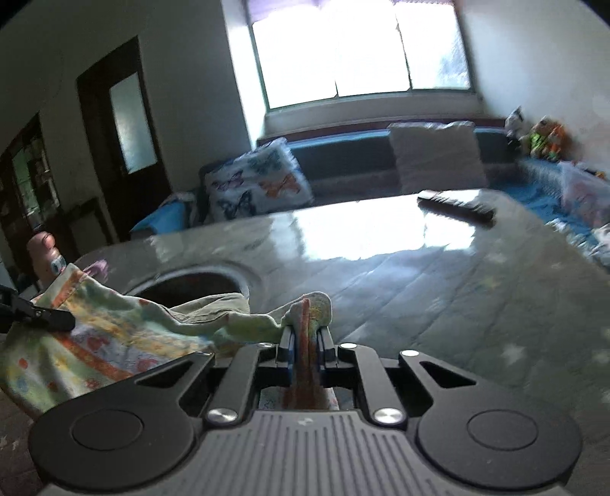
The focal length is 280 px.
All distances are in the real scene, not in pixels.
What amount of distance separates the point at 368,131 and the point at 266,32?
1500 mm

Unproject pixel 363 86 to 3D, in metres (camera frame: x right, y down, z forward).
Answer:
(0.550, -1.693, 2.286)

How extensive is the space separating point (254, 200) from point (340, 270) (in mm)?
1390

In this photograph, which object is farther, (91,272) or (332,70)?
(332,70)

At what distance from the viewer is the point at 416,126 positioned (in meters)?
1.564

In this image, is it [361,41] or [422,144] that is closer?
[422,144]

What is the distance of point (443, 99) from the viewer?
209.6 centimetres

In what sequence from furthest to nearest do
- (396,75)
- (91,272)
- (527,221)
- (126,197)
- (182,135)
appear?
(126,197) → (396,75) → (182,135) → (91,272) → (527,221)

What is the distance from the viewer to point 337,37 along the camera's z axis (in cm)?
204.1

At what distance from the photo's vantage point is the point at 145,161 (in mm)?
2409

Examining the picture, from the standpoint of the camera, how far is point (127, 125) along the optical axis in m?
2.215

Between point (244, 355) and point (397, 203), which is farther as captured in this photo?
point (397, 203)

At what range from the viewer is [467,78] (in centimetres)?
203.0

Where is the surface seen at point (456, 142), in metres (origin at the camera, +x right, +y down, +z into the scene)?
(0.970, -0.780, 1.512)

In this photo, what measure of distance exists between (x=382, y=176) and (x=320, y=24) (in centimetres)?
174.5

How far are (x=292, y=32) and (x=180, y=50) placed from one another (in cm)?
111.7

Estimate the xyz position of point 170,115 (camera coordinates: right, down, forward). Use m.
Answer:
(-1.090, -1.200, 1.872)

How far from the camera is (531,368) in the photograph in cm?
16.3

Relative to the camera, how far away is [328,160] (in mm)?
1812

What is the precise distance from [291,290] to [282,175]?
1.471 m

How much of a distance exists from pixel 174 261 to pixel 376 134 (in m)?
1.669

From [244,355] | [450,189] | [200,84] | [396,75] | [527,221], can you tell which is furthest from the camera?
[396,75]

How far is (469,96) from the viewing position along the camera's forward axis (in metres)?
2.028
